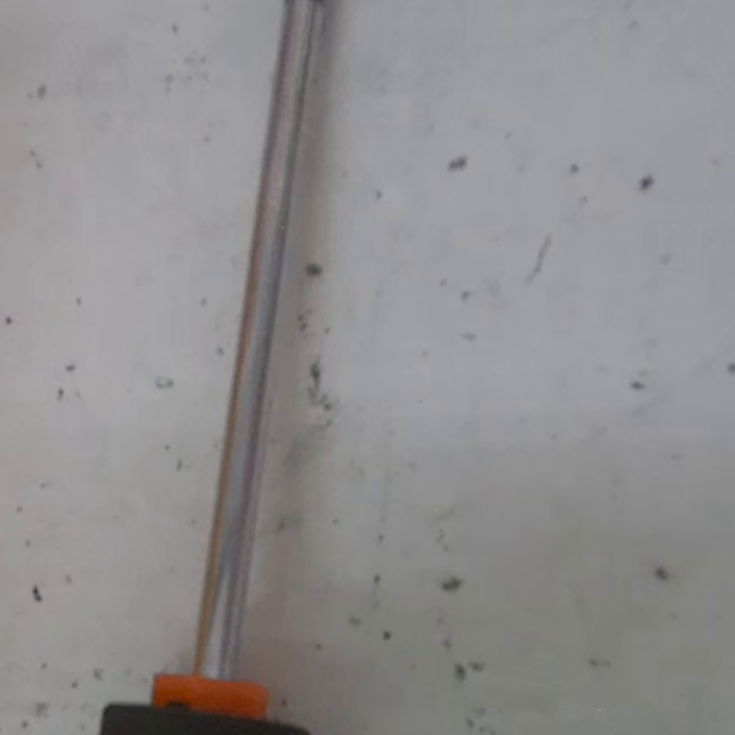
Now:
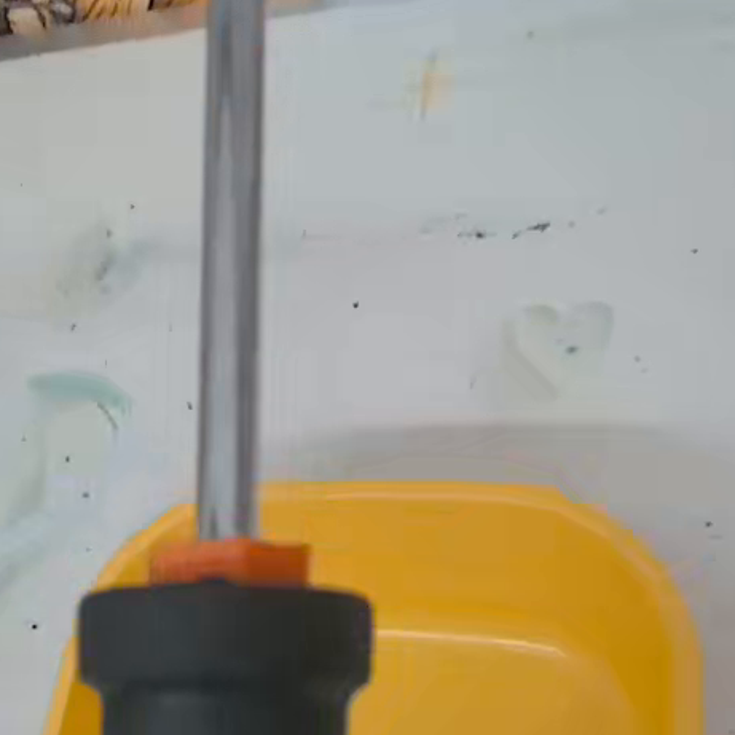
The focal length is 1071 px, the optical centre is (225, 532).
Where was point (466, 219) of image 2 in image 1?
out of view
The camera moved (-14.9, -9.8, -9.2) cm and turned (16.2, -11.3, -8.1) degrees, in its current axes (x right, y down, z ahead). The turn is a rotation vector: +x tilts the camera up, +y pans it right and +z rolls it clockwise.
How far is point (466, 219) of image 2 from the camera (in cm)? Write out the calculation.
Match in image 1: out of view, so can't triangulate
Estimated depth ≈ 39.3 cm
